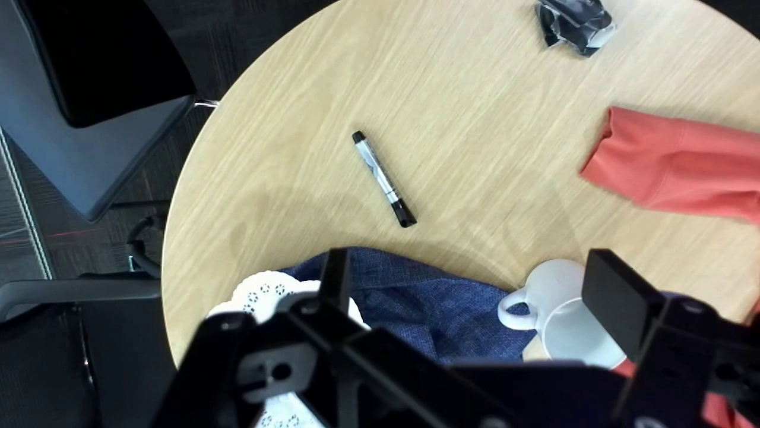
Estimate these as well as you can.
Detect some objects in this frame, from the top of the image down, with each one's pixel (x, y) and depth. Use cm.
1. office chair: [89, 90], 52.0 cm
2. red cloth: [658, 163], 48.9 cm
3. black marker: [405, 218], 55.0 cm
4. white paper doily: [258, 295], 51.2 cm
5. blue denim cloth: [447, 317], 58.5 cm
6. white mug: [566, 329], 47.3 cm
7. office chair: [88, 350], 93.7 cm

